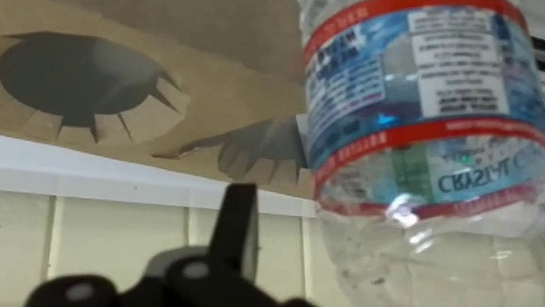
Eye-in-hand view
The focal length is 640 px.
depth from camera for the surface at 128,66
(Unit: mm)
268 mm

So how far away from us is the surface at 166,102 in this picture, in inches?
10.2 in

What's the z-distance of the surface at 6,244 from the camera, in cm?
38.6 cm

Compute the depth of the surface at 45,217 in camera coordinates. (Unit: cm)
39.9 cm

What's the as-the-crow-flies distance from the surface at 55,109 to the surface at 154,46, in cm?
7.2 cm

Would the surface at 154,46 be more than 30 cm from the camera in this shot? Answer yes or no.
no

